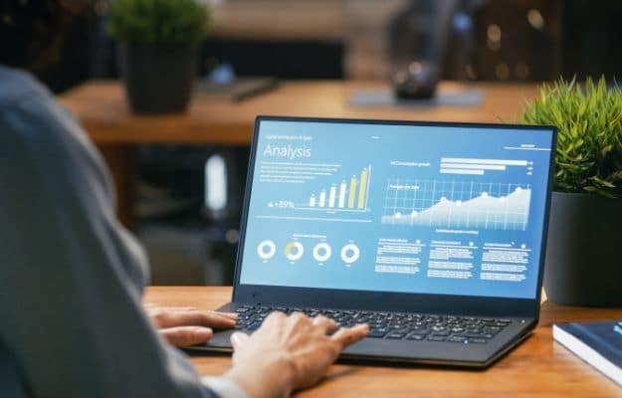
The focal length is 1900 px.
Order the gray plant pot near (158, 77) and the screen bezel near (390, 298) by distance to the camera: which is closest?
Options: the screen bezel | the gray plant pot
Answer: the screen bezel
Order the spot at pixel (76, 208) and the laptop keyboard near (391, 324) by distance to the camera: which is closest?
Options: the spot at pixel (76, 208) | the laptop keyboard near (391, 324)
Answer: the spot at pixel (76, 208)
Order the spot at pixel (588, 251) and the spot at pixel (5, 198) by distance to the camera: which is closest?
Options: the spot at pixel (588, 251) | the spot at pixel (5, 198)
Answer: the spot at pixel (5, 198)
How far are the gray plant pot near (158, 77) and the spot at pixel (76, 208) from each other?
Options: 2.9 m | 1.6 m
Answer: 1.6 m
